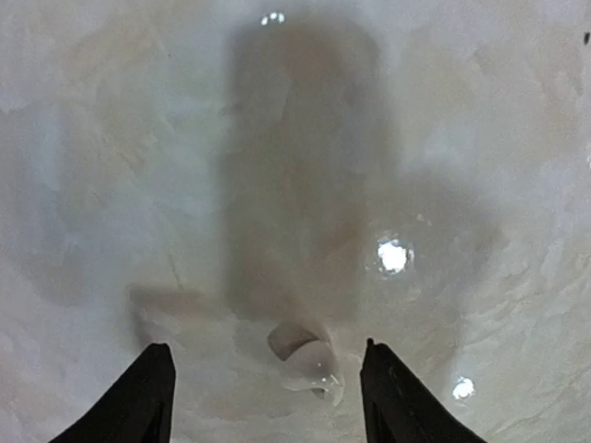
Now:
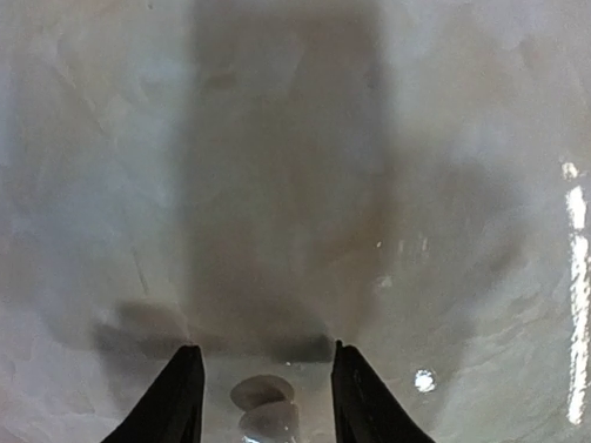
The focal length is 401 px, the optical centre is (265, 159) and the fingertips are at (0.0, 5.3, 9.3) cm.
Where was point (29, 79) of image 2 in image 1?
[75, 118]
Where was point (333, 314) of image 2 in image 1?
[340, 295]
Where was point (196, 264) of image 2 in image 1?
[220, 258]
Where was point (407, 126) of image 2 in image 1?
[382, 133]
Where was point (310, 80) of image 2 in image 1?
[300, 103]
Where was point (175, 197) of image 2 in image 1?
[200, 207]
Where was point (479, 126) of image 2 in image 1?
[445, 128]
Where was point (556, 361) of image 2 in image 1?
[557, 335]
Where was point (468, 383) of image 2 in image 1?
[473, 360]
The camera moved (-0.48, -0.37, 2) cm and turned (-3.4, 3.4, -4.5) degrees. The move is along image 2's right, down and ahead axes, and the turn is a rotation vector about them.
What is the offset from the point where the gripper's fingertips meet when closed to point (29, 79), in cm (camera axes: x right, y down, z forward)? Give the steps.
Same point in image 1: (75, 118)
Lens distortion: too large to triangulate
Estimated depth ≈ 7.6 cm
Right of the camera ≈ -5.2 cm
Down from the camera ≈ -1.7 cm
From the fingertips = (right, down, depth) - fingertips = (-5.2, -1.7, 7.6) - (0.0, 5.3, 9.3) = (-5.2, -7.0, -1.7) cm
Would closing now pinch that exact spot? no
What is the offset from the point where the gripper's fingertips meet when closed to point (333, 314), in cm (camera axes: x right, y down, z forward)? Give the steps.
Same point in image 1: (340, 295)
Lens distortion: small
With the camera's turn undone = (340, 295) rotated by (3.4, -3.4, 4.5) degrees = (305, 272)
Shift in y = 272 - 314 = -42 px
Pixels from centre = 272 - 159 = 113 px
Depth = (focal length · move down - pixels from centre · move ahead) / shift = (401 · (-0.37) - 113 · 2) / (-42) = (-148.37 - 226) / (-42) = -374.37 / (-42) = 8.9 cm
Right of the camera ≈ 1.6 cm
Down from the camera ≈ 3.7 cm
From the fingertips = (right, down, depth) - fingertips = (1.6, 3.7, 8.9) - (0.0, 5.3, 9.3) = (1.6, -1.6, -0.4) cm
Would closing now pinch that exact spot? maybe
